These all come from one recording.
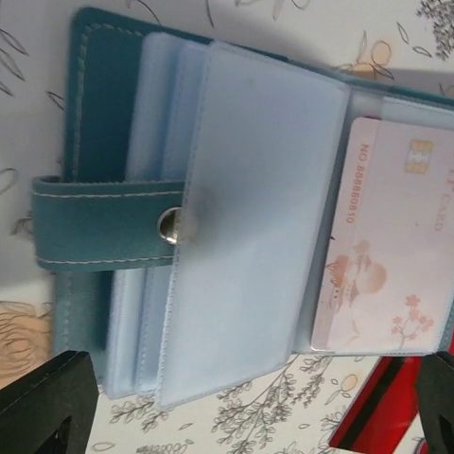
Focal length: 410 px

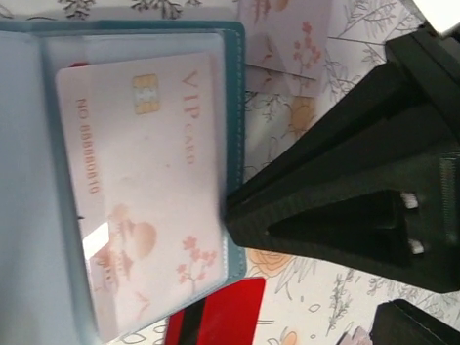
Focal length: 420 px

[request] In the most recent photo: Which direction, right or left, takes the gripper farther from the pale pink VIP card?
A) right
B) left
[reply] A
